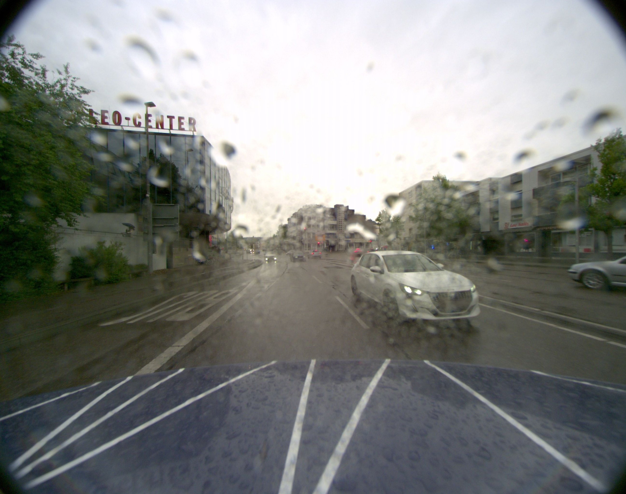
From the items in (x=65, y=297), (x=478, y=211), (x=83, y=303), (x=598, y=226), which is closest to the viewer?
(x=83, y=303)

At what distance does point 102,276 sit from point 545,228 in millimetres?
34484

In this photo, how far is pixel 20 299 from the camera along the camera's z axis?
770cm

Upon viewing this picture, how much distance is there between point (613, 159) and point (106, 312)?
990 inches

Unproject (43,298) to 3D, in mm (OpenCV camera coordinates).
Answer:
(-10421, 1874, 8465)

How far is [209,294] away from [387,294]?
24.0ft

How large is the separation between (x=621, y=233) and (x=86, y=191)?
106ft

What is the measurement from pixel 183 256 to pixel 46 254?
47.4 ft

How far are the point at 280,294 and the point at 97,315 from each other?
5109mm

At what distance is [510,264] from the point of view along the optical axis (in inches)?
595

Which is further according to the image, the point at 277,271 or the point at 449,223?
the point at 449,223

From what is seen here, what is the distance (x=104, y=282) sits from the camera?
11.3 meters

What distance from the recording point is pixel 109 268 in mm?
11584

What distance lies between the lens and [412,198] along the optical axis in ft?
156

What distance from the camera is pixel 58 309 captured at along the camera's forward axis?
6.93 metres

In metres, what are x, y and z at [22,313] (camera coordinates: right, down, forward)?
(-8.50, 1.86, 6.42)

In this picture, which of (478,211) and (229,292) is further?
(478,211)

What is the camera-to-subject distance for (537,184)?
71.2ft

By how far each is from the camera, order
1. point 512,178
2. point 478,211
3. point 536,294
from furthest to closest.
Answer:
point 478,211
point 512,178
point 536,294

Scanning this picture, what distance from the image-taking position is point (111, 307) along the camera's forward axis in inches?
260

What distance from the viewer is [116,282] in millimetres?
12007

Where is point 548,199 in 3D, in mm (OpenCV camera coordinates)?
(23074, -4936, 21685)

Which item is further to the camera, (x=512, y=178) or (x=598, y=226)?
(x=512, y=178)
